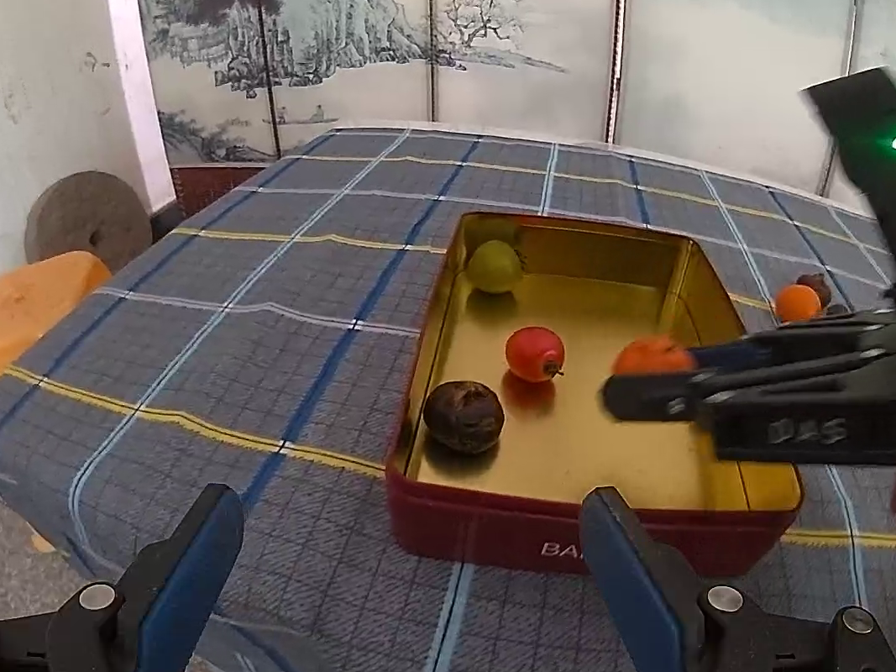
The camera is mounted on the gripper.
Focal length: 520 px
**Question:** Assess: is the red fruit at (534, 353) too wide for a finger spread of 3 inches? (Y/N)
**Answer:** N

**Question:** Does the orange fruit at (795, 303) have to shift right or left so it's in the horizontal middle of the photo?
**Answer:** left

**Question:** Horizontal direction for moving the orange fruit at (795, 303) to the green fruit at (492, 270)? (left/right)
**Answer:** left

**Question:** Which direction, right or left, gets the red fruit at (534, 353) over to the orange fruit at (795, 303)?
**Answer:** right

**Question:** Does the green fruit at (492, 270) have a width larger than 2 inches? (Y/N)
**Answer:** N

